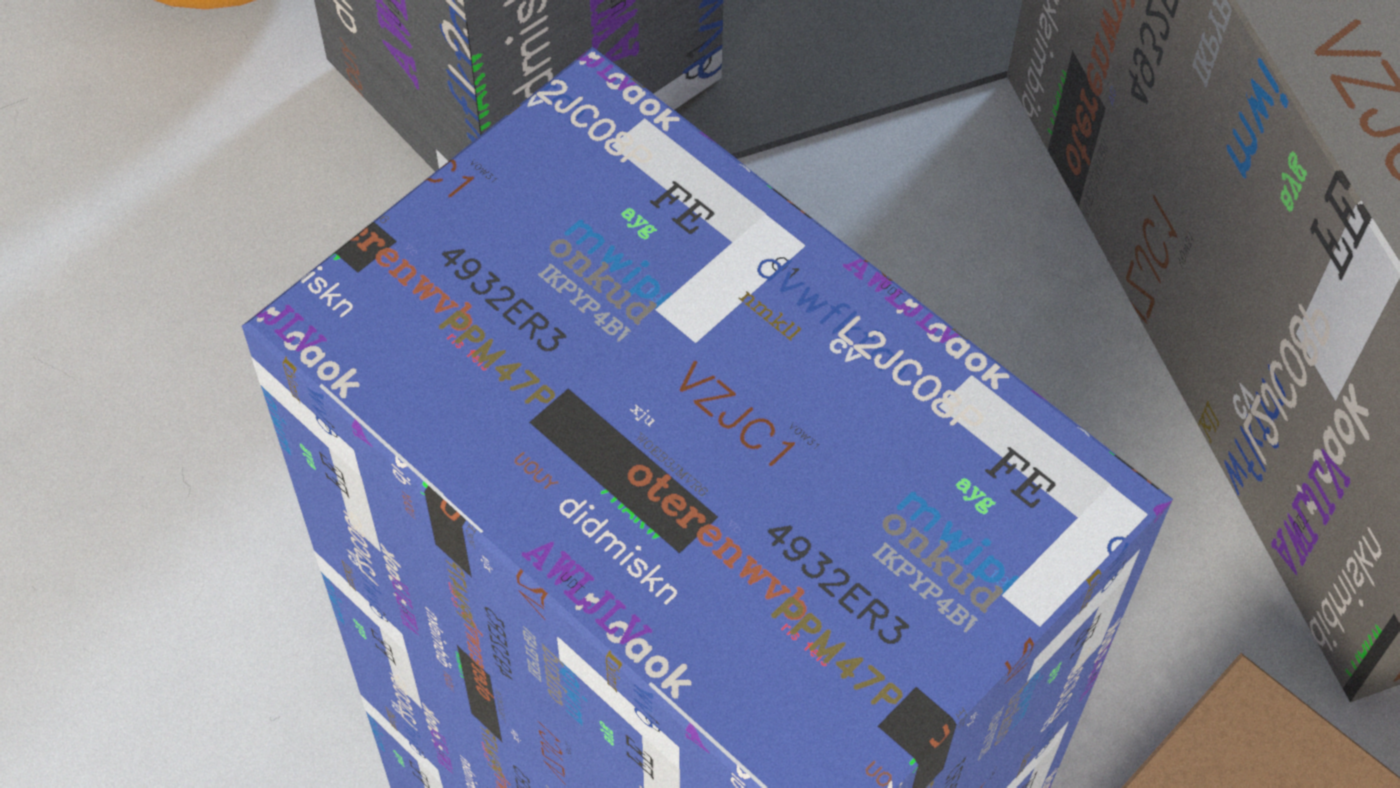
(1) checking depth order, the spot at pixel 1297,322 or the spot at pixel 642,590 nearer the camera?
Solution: spot at pixel 642,590
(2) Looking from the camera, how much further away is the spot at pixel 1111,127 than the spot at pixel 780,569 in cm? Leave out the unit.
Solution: 21.1
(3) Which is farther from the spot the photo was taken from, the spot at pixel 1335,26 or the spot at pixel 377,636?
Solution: spot at pixel 1335,26
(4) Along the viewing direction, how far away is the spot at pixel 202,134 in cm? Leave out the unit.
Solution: 52.2
